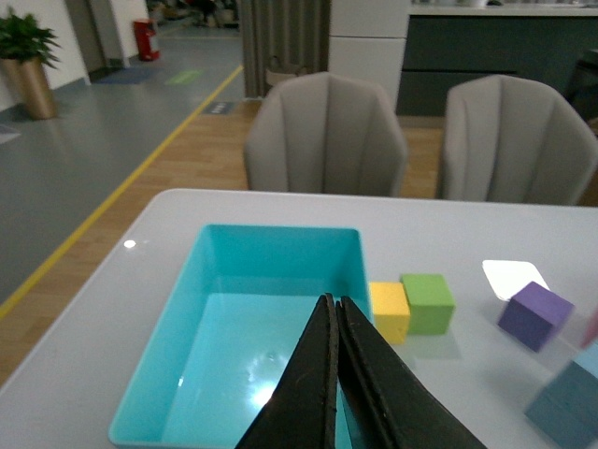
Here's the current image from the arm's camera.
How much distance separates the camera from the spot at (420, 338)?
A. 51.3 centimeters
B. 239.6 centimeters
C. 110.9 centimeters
A.
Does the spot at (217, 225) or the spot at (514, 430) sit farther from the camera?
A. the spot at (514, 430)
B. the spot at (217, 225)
B.
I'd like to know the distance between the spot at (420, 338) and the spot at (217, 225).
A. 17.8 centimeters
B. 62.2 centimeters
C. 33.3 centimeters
C.
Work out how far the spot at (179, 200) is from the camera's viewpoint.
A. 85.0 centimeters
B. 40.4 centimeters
A.
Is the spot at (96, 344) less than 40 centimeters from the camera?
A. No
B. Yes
A.
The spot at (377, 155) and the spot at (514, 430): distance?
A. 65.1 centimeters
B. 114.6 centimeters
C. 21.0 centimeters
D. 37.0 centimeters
A.
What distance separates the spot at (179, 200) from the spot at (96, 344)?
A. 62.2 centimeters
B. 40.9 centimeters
B.
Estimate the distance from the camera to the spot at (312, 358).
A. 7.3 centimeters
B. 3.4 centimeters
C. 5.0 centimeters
A.
